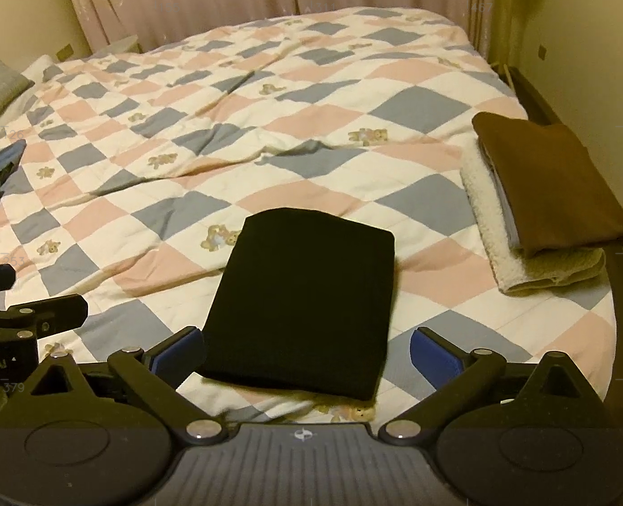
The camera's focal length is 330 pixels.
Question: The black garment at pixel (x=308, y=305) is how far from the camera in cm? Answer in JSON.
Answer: {"estimate_cm": 41.5}

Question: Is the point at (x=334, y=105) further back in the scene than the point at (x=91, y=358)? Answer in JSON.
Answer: {"estimate": true}

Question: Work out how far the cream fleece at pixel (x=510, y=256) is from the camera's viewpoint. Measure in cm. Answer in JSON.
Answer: {"estimate_cm": 41.6}

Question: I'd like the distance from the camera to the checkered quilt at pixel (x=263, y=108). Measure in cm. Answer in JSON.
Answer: {"estimate_cm": 77.2}

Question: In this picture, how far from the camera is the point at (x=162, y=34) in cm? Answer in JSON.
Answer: {"estimate_cm": 165.6}

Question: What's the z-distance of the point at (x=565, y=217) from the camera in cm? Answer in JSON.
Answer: {"estimate_cm": 35.3}

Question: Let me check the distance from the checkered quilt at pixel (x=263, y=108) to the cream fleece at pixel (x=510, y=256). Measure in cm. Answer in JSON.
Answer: {"estimate_cm": 64.6}

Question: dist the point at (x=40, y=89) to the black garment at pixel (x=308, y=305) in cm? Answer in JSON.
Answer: {"estimate_cm": 164.3}

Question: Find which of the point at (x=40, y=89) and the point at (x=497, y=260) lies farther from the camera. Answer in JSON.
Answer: {"estimate": "point at (x=40, y=89)"}

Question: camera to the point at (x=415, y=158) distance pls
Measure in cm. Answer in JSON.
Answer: {"estimate_cm": 59.8}

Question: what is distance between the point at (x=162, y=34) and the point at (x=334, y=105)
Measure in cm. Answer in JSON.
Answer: {"estimate_cm": 172.9}

